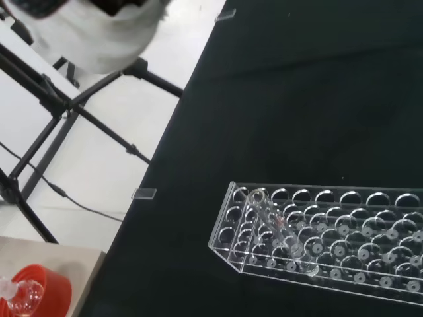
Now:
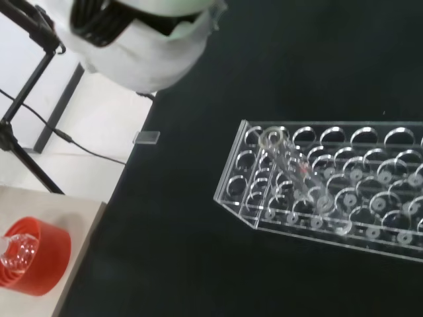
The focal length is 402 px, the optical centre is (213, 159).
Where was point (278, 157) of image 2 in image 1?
[261, 211]
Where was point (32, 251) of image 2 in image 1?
[36, 297]
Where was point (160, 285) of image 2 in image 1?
out of view
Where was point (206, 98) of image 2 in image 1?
[197, 161]
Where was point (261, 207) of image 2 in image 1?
[246, 252]
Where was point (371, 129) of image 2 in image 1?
[330, 192]
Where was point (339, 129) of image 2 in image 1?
[306, 190]
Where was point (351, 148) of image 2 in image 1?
[317, 206]
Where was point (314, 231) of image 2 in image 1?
[290, 273]
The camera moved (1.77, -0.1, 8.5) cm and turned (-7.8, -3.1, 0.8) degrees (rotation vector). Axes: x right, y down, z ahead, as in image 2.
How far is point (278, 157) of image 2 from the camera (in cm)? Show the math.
Match in image 1: (261, 211)
Lens distortion: small
Without the rotation = (261, 211) rotated by (7.8, 3.1, -0.8) degrees = (283, 155)
Parallax in x = 283 - 278 = 5 px, too small to triangulate
Estimated depth: about 25.7 cm
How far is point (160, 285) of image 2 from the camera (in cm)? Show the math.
Match in image 1: out of view, so can't triangulate
Estimated depth: about 42.0 cm
